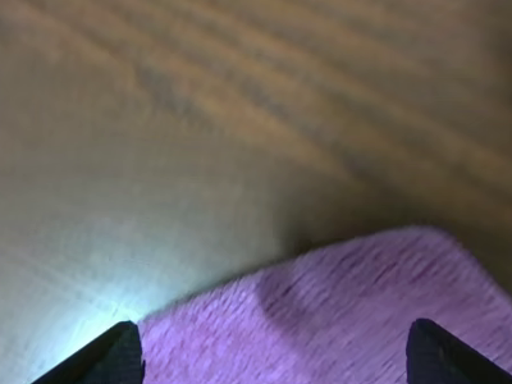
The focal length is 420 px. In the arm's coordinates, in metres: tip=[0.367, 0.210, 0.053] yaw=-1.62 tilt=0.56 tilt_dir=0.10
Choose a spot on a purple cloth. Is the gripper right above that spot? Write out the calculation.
Purple cloth: pixel (277, 355)
Where the gripper would land: (284, 314)
Offset right in the picture ≈ -0.002 m
Offset up in the picture ≈ -0.015 m
Picture right, in the arm's axes = (cos(yaw), sin(yaw)) = (cos(-1.62), sin(-1.62)) = (-0.049, -0.999)
Picture up, in the arm's axes = (-sin(yaw), cos(yaw)) = (0.999, -0.049)
Move = offset right × picture right + offset up × picture up = -0.002 × (-0.049, -0.999) + (-0.015) × (0.999, -0.049) = (-0.015, 0.003) m
Target = tip + move = (0.367, 0.210) + (-0.015, 0.003) = (0.352, 0.213) m
Distance to move = √((-0.015)² + 0.003²) = 0.015 m
Lined up (within 0.02 m)? 0.015 < 0.02, so yes
